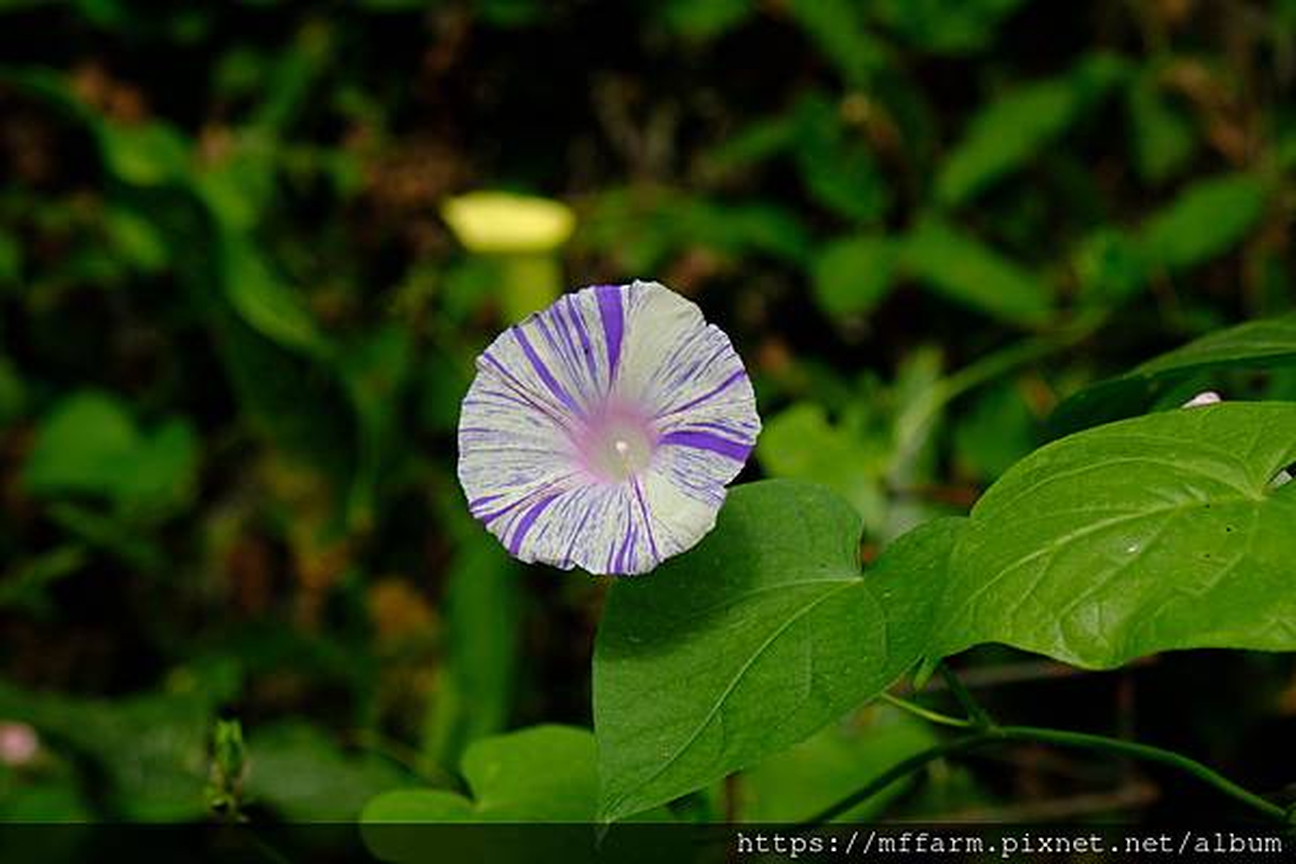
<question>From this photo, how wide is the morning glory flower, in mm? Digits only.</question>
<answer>53</answer>
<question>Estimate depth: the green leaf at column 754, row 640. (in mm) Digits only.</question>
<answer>348</answer>
